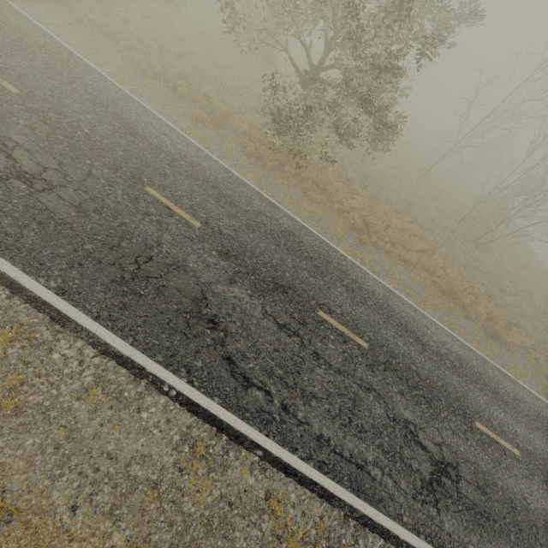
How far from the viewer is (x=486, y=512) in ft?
21.6

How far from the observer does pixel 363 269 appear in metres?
10.6

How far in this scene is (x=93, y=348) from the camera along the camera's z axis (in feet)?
15.9

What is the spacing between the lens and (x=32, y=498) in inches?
141

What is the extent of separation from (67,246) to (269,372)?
16.1ft

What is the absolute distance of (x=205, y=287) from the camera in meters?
6.47

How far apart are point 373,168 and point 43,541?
21071 mm

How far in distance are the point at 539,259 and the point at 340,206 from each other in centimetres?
2861

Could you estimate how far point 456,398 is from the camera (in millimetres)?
8469

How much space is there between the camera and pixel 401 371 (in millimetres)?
7980

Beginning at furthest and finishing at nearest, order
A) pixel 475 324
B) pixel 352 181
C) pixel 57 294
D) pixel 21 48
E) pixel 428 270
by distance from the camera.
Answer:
1. pixel 352 181
2. pixel 428 270
3. pixel 475 324
4. pixel 21 48
5. pixel 57 294

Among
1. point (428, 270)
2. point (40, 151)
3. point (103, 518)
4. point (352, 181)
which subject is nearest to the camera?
point (103, 518)

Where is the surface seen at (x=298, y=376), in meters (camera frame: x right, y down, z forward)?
(0.56, 2.35, 6.29)

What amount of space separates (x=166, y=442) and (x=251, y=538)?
203 centimetres

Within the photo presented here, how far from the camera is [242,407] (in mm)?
5359

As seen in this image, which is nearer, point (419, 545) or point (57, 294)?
point (57, 294)

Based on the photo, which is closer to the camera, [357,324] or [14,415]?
[14,415]

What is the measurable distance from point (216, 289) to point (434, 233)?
16.4 m

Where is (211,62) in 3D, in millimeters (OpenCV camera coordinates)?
(-3636, -12361, 16047)

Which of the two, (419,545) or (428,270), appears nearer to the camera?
(419,545)

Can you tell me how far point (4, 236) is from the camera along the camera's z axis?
5.11 m
